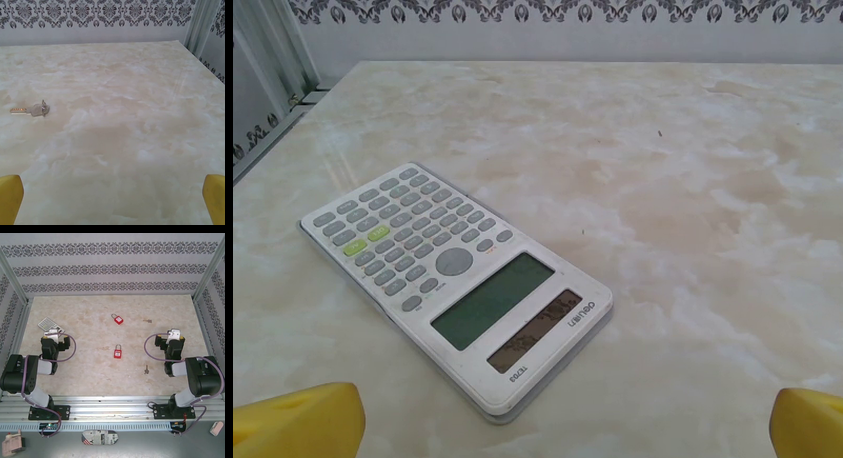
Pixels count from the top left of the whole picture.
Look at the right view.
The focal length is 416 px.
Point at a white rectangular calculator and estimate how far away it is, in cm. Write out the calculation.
Location: (457, 282)
Edge pixels: (399, 327), (506, 221)
Span in the image = √((506 − 399)² + (327 − 221)²) = 151 px
Real span ≈ 7.8 cm
Distance = focal length × real span ÷ span in the image = 416 × 7.8 ÷ 151 = 21.5 cm
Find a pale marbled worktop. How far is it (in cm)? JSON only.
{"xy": [739, 212], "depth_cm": 25.1}
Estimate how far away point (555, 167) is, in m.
0.29
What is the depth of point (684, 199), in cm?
26.0
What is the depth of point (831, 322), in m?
0.20
